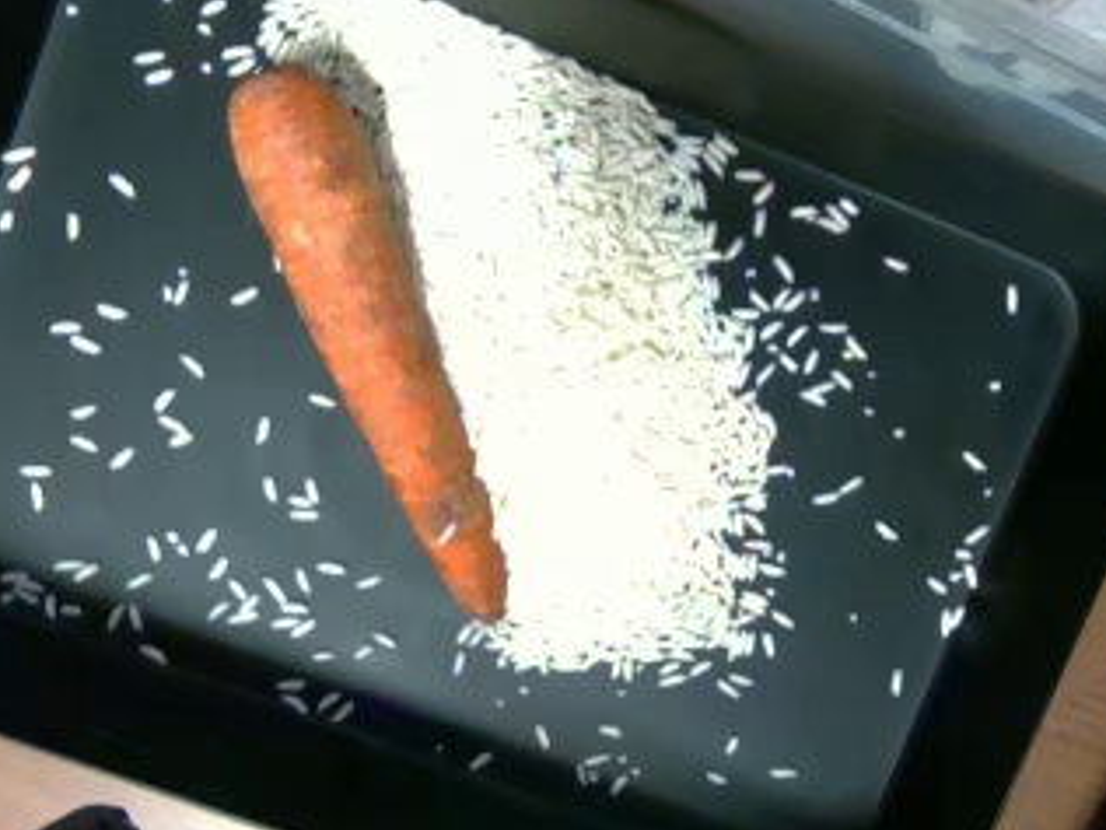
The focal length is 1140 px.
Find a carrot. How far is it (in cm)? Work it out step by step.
Position in the image: (309, 166)
Edge pixels: (274, 75), (477, 616)
Size in the image = √((477 − 274)² + (616 − 75)²) = 578 px
Actual size ≈ 12.7 cm
Distance = focal length × actual size / size in the image = 1140 × 12.7 / 578 = 25.0 cm
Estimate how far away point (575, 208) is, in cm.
26.5
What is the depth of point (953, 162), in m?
0.257
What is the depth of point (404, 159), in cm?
26.2
